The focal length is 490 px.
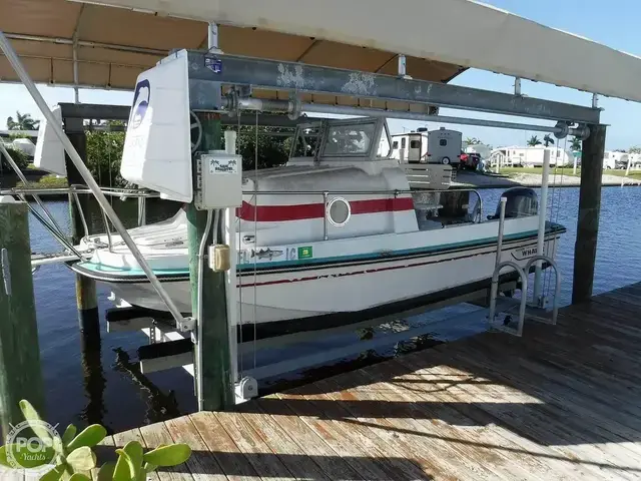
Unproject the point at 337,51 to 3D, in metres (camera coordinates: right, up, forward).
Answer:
(0.23, 2.67, 7.00)

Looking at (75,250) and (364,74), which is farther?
(75,250)

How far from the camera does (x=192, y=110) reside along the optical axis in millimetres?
3633

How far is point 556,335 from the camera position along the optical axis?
606cm

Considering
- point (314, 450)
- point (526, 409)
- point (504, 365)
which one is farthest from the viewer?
point (504, 365)

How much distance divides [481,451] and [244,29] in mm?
5273

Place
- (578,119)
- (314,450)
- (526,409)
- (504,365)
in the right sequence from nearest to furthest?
1. (314,450)
2. (526,409)
3. (504,365)
4. (578,119)

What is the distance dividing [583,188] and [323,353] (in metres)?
5.11

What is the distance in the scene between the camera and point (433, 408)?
431cm

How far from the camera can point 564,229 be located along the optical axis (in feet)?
31.1

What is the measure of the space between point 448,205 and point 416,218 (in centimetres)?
242

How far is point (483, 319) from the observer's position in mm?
7008

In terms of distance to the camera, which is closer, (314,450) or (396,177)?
(314,450)

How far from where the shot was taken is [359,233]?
650 cm

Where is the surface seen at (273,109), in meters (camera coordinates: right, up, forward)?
(-0.39, 1.09, 4.12)

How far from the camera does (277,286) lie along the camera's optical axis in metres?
5.77

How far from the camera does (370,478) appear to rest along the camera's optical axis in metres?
3.33

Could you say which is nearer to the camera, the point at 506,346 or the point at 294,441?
the point at 294,441

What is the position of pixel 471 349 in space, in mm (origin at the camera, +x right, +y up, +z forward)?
(1716, -1237, 5633)

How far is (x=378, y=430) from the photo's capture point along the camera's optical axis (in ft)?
12.9

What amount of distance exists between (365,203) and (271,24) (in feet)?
10.8

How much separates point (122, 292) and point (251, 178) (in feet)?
6.54

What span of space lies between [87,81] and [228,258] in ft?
16.3
